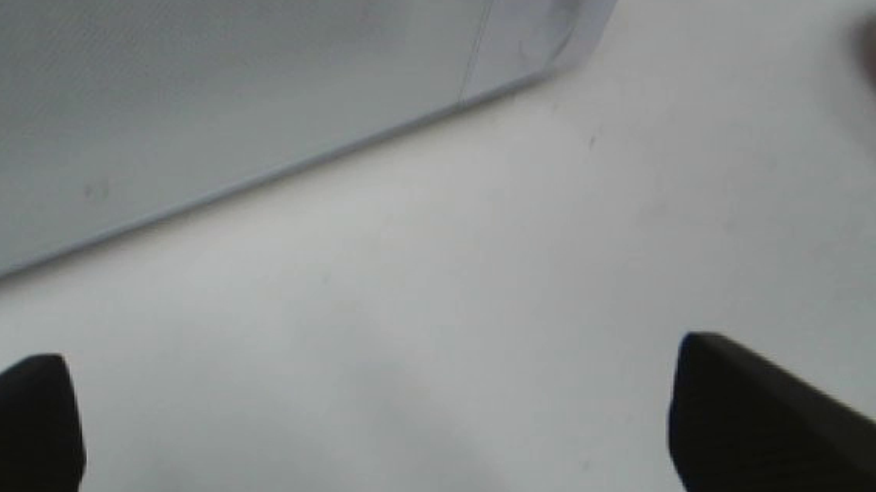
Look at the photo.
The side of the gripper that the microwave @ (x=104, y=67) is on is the left.
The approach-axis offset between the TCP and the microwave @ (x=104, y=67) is eleven centimetres.
